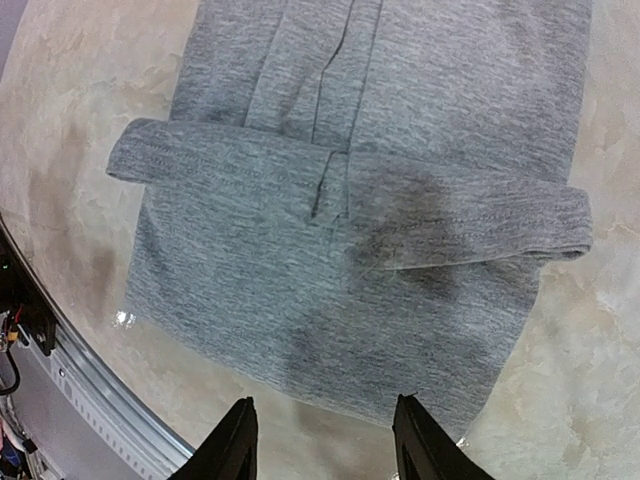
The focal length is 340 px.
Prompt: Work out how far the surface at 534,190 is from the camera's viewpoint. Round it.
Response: 5 inches

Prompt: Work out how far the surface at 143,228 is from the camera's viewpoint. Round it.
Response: 7 inches

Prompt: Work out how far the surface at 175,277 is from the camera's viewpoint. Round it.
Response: 7 inches

